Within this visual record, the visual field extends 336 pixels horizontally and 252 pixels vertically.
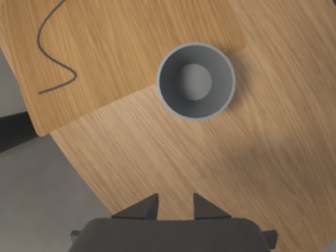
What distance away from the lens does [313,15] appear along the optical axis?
29.3 centimetres

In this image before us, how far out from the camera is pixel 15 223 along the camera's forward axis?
0.481 meters

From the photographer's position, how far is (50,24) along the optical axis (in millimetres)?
332

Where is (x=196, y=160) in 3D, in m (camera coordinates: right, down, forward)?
(0.046, 0.055, 0.355)

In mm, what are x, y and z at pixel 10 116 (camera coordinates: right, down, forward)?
(-432, -26, 524)

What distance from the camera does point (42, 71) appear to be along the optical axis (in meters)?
0.348

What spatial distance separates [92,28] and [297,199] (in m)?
0.461

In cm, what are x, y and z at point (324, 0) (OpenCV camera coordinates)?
(26.6, -21.8, 28.5)

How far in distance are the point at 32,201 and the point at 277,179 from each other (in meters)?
0.659

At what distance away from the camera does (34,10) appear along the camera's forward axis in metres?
0.329

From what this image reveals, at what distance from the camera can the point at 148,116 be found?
34.8cm

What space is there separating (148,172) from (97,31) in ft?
0.789

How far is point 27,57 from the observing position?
346 mm

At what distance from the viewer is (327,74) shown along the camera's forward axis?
1.017 feet

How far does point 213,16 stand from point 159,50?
0.312 feet

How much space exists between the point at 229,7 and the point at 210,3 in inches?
1.16

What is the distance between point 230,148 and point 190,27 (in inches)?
7.74

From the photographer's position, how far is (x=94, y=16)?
1.065 feet
